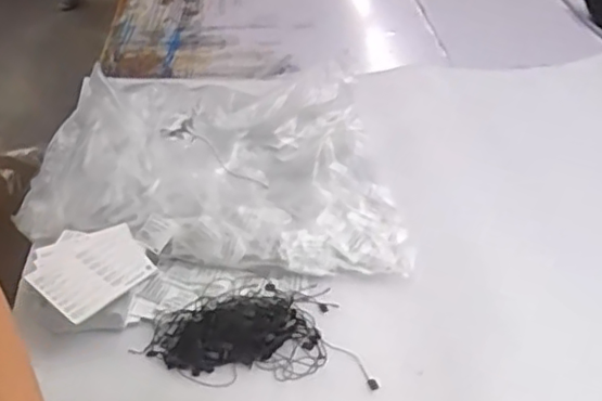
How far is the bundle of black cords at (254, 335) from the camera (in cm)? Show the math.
Edge pixels: (131, 352), (360, 359)
Actual size ≈ 22.9 cm
Apparent size = √((360 - 131)² + (359 - 352)²) = 229 px
Focal length ≈ 690 px
Distance from the camera = focal length · actual size / apparent size = 690 · 22.9 / 229 = 69.0 cm
